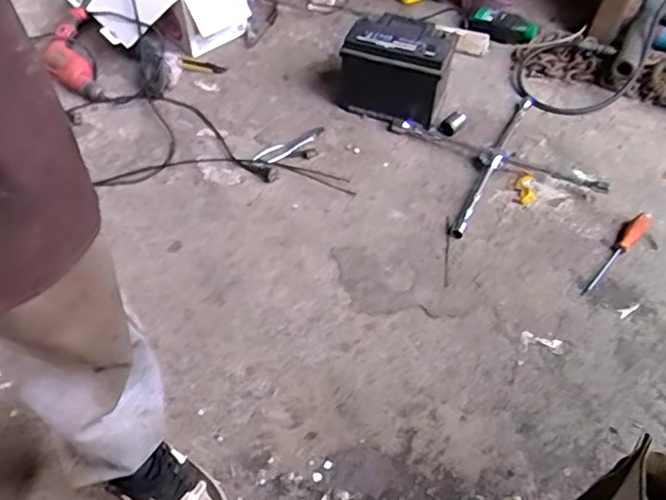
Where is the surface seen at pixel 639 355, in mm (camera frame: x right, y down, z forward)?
(561, 193, 1128)

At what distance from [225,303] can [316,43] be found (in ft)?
3.227

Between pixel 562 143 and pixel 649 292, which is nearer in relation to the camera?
pixel 649 292

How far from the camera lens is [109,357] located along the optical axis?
0.653 m

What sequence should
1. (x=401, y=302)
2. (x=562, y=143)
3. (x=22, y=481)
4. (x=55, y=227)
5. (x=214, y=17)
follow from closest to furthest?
1. (x=55, y=227)
2. (x=22, y=481)
3. (x=401, y=302)
4. (x=562, y=143)
5. (x=214, y=17)

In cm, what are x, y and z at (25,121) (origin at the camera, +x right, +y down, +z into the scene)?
(-23.2, -9.7, 46.5)

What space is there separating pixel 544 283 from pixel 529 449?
0.353 meters

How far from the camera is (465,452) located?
3.332ft

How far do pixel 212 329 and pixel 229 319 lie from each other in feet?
0.115

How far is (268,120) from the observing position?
1630mm

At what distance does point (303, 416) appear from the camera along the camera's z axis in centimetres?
105.2

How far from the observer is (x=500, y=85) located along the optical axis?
1.702 meters

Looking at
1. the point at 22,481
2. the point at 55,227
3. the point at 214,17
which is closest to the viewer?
the point at 55,227

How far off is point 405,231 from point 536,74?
70.4 cm

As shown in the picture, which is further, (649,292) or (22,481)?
(649,292)

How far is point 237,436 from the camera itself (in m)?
1.032

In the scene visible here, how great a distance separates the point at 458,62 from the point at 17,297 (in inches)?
62.07

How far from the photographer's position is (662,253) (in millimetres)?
1273

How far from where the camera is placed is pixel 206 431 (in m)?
1.034

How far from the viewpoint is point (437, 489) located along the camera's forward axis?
97.7 cm

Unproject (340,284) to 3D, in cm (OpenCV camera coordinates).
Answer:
(1.5, 7.0, 123.7)

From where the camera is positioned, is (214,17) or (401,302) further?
(214,17)

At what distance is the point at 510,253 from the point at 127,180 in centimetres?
90.9
